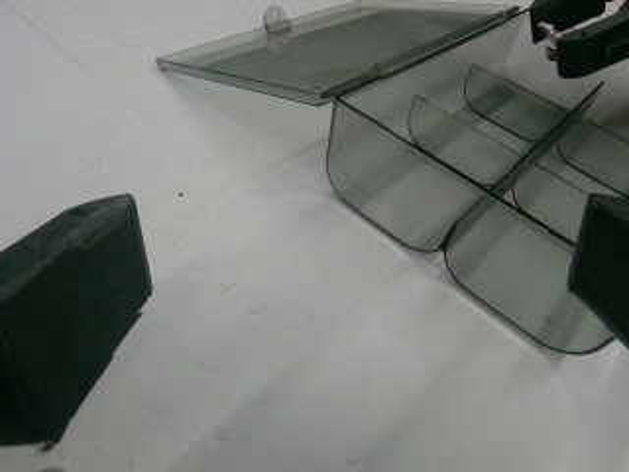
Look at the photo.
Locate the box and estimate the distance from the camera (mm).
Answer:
<433, 197>, 150 mm
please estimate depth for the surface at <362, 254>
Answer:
Roughly 168 mm.
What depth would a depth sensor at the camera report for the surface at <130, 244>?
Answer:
Estimated at 77 mm.
